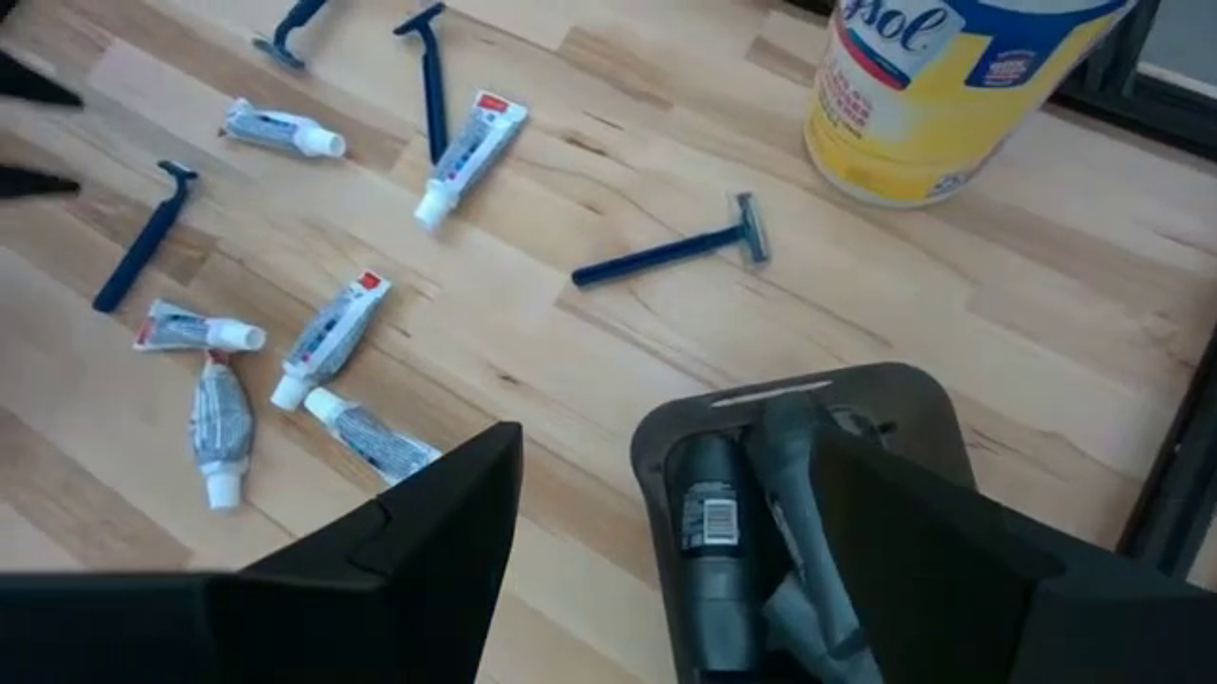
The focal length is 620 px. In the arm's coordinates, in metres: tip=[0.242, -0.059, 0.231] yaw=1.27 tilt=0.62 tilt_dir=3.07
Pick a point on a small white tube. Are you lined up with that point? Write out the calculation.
Small white tube: pixel (497, 114)
Going straight down, the gripper lands at: (694, 479)
Offset right in the image ≈ -0.123 m
Offset up in the image ≈ 0.233 m
Image right, in the arm's axes = (cos(yaw), sin(yaw)) = (cos(1.27), sin(1.27)) = (0.296, 0.955)
Image up, in the arm's axes = (-sin(yaw), cos(yaw)) = (-0.955, 0.296)
Move = offset right × image right + offset up × image up = -0.123 × (0.296, 0.955) + 0.233 × (-0.955, 0.296) = (-0.259, -0.048) m
New position = tip + move = (0.242, -0.059) + (-0.259, -0.048) = (-0.017, -0.107) m
Distance to move = √((-0.259)² + (-0.048)²) = 0.263 m
Lined up (within 0.02 m)? 0.263 ≥ 0.02, so no
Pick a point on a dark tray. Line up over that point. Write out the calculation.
Dark tray: pixel (888, 392)
Going straight down, the gripper lands at: (694, 479)
Offset right in the image ≈ 0.083 m
Offset up in the image ≈ 0.035 m
Image right, in the arm's axes = (cos(yaw), sin(yaw)) = (cos(1.27), sin(1.27)) = (0.296, 0.955)
Image up, in the arm's axes = (-sin(yaw), cos(yaw)) = (-0.955, 0.296)
Move = offset right × image right + offset up × image up = 0.083 × (0.296, 0.955) + 0.035 × (-0.955, 0.296) = (-0.009, 0.090) m
New position = tip + move = (0.242, -0.059) + (-0.009, 0.090) = (0.233, 0.031) m
Distance to move = √((-0.009)² + 0.090²) = 0.090 m
Lined up to begin with (within 0.02 m)? 0.090 ≥ 0.02, so no
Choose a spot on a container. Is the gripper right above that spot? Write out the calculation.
Container: pixel (940, 67)
Going straight down, the gripper lands at: (694, 479)
Offset right in the image ≈ 0.102 m
Offset up in the image ≈ 0.156 m
Image right, in the arm's axes = (cos(yaw), sin(yaw)) = (cos(1.27), sin(1.27)) = (0.296, 0.955)
Image up, in the arm's axes = (-sin(yaw), cos(yaw)) = (-0.955, 0.296)
Move = offset right × image right + offset up × image up = 0.102 × (0.296, 0.955) + 0.156 × (-0.955, 0.296) = (-0.119, 0.144) m
New position = tip + move = (0.242, -0.059) + (-0.119, 0.144) = (0.123, 0.085) m
Distance to move = √((-0.119)² + 0.144²) = 0.187 m
Lined up (within 0.02 m)? 0.187 ≥ 0.02, so no
